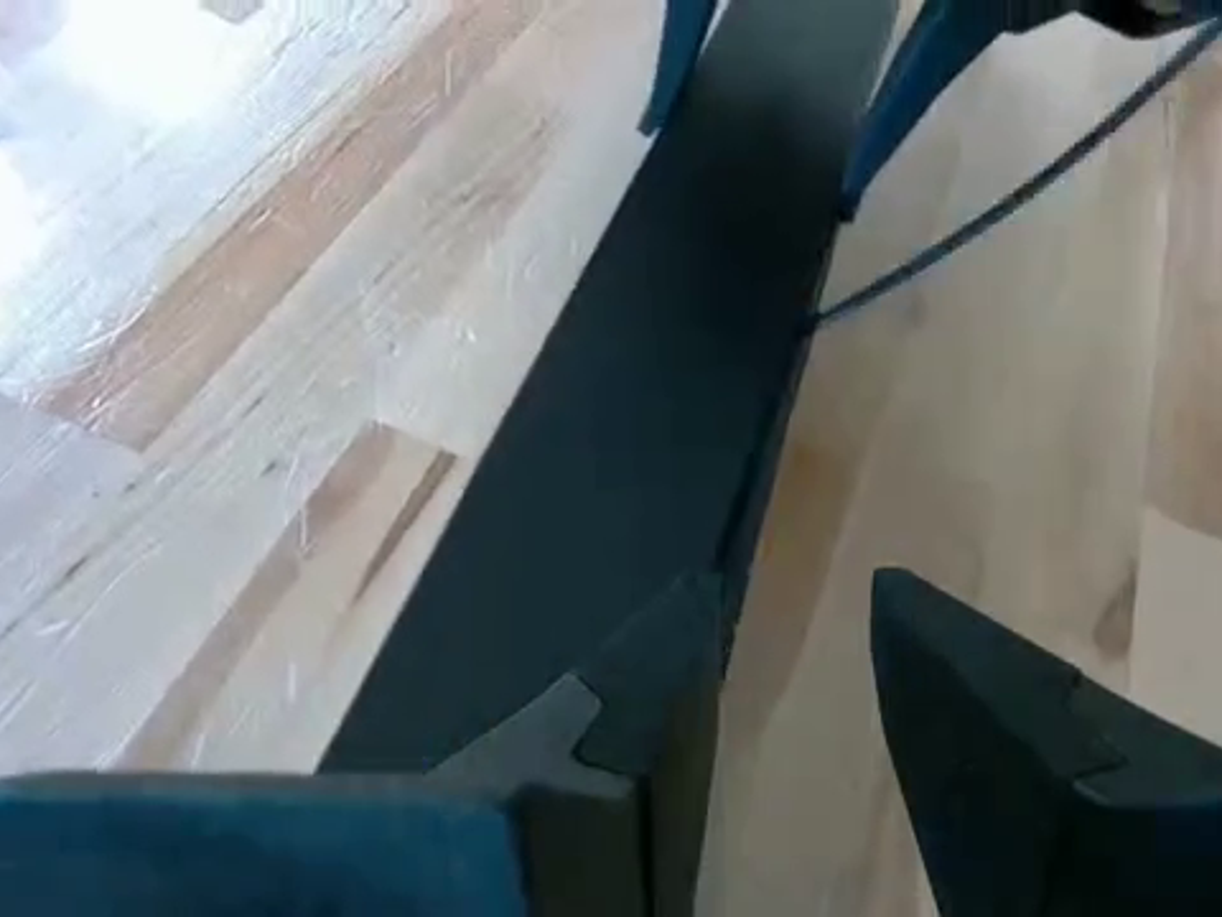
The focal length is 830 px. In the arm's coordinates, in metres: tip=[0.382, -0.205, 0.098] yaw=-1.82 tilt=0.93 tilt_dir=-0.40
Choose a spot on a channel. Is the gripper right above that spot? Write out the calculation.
Channel: pixel (632, 383)
Spot straight below the gripper: (675, 775)
Gap right in the image ≈ -0.020 m
Gap up in the image ≈ 0.065 m
Image right, in the arm's axes = (cos(yaw), sin(yaw)) = (cos(-1.82), sin(-1.82)) = (-0.247, -0.969)
Image up, in the arm's axes = (-sin(yaw), cos(yaw)) = (0.969, -0.247)
Move = gap right × image right + gap up × image up = -0.020 × (-0.247, -0.969) + 0.065 × (0.969, -0.247) = (0.068, 0.003) m
Target = tip + move = (0.382, -0.205) + (0.068, 0.003) = (0.450, -0.202) m
Distance to move = √(0.068² + 0.003²) = 0.068 m
Lined up (within 0.02 m)? 0.068 ≥ 0.02, so no
